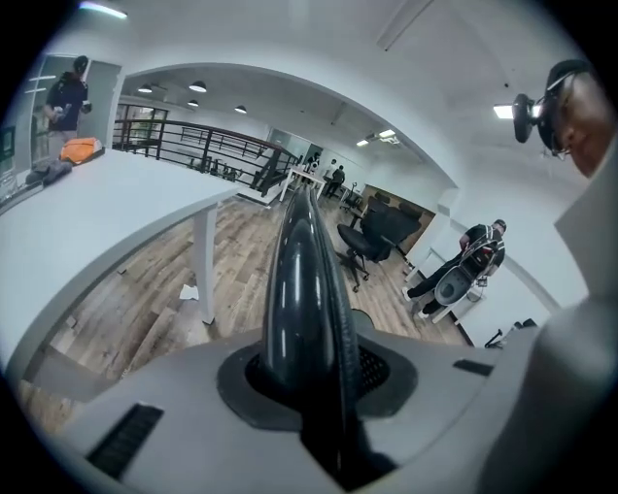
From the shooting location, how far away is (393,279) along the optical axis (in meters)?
2.201

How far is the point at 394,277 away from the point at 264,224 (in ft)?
7.429

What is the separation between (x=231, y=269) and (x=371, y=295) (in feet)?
4.862

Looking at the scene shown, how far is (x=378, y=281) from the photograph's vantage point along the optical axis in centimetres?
191.7

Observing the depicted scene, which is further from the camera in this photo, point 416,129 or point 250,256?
point 416,129

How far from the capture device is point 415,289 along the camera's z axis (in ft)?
5.680

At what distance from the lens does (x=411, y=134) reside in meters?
1.854

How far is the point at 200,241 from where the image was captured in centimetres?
42.0

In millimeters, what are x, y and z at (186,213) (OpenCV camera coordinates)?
(-230, -64, 227)

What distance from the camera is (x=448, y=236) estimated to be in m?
2.462

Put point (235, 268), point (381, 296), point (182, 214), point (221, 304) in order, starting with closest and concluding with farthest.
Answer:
point (182, 214) < point (221, 304) < point (235, 268) < point (381, 296)

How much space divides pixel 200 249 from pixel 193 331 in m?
0.558

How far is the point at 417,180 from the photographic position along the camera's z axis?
3.677m

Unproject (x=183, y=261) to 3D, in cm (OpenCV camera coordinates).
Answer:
(-97.2, 11.0, 93.8)

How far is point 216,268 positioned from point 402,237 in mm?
1849

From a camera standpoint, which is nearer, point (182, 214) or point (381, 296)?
point (182, 214)

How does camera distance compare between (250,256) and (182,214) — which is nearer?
(182,214)

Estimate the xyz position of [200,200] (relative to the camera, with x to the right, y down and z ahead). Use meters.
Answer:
(-0.221, -0.096, 0.256)

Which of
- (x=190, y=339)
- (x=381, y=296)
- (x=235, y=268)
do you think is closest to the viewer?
(x=190, y=339)

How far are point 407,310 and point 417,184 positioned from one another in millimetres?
3910

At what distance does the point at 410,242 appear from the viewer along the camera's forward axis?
3.516 meters

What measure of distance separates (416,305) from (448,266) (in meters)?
0.751

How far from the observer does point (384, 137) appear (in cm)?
365.1
